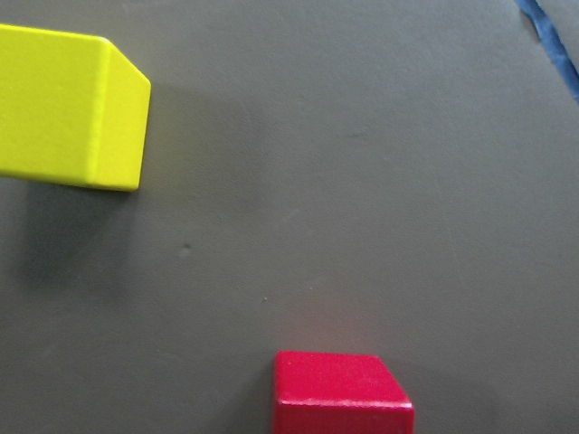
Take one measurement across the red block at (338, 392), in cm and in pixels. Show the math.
Physical size: about 4.9 cm
Opposite edges: (274, 392), (404, 392)
Size in the image = 404 - 274 = 130 px
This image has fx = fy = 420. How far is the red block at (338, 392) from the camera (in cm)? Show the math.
Distance from the camera = focal length * physical size / size in the image = 420 * 4.9 / 130 = 15.8 cm
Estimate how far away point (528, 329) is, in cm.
20.3
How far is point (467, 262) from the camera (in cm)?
20.0
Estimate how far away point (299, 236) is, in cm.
19.5
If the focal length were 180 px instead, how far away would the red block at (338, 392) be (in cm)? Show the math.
Distance from the camera = focal length * physical size / size in the image = 180 * 4.9 / 130 = 6.8 cm
